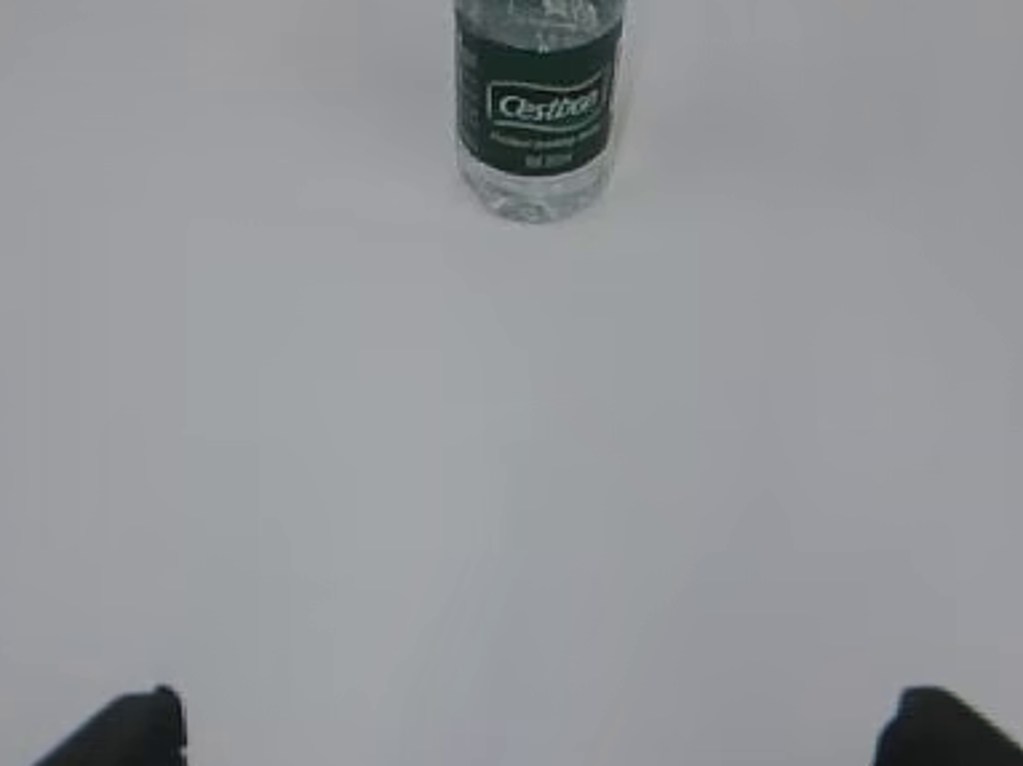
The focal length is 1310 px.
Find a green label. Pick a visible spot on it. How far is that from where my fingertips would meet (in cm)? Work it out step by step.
Where the fingertips would meet: pixel (522, 733), depth ≈ 12.1 cm
Green label: pixel (532, 108), depth ≈ 44.7 cm
Ahead = object depth - fingertip depth = 44.7 - 12.1 = 32.6 cm
Right of the fingertips ≈ 0.0 cm
Down from the fingertips ≈ -14.5 cm
Distance = √(ahead² + right² + down²) = √(32.6² + 0.0² + (-14.5)²) = 35.7 cm
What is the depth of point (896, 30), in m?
0.56
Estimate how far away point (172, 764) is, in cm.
11.4
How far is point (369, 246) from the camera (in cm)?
48.3
